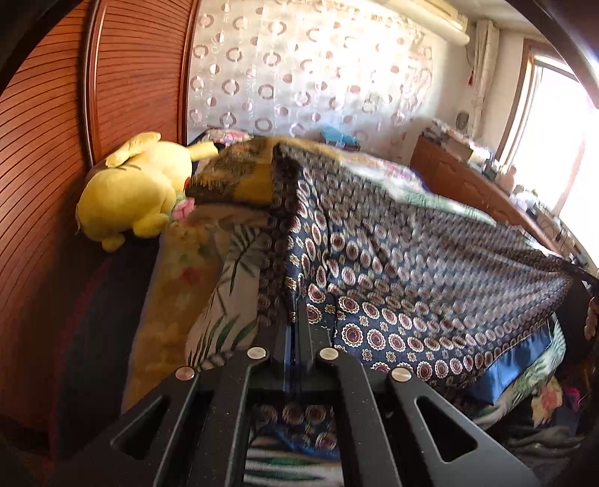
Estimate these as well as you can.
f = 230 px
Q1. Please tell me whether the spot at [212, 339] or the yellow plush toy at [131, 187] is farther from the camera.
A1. yellow plush toy at [131, 187]

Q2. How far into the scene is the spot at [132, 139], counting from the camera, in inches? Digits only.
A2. 17.4

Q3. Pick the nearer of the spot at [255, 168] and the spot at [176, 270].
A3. spot at [255, 168]

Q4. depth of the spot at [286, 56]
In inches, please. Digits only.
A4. 53.6

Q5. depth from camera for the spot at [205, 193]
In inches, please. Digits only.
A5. 9.1

